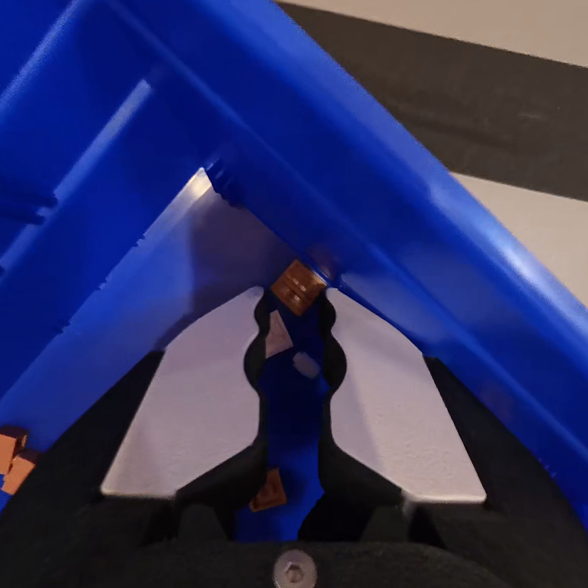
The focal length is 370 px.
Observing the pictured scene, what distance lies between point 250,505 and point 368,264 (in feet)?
0.39

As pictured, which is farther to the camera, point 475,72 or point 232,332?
point 475,72

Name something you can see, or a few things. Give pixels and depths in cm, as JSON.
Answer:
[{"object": "brown brick", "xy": [296, 288], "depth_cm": 13.8}, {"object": "blue bin", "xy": [94, 114], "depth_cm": 8.8}]

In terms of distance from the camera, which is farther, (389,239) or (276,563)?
(389,239)

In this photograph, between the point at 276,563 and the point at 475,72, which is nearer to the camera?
the point at 276,563

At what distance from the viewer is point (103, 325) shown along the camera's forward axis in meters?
0.15

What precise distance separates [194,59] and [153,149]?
0.172ft

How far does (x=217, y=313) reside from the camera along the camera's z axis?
111mm

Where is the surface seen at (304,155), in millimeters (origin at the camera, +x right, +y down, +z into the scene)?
(2, -24, 67)

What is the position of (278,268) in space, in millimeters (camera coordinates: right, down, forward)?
(-6, -10, 147)

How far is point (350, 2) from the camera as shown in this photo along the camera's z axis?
5.69 inches

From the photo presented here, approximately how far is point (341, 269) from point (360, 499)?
0.07m

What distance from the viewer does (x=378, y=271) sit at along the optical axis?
0.09 metres

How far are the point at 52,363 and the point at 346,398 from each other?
0.423 feet

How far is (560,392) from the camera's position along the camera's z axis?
6.8cm

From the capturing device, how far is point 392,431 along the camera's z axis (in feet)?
0.24

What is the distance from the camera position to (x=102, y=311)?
0.485 ft

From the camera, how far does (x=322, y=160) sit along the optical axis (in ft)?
0.21
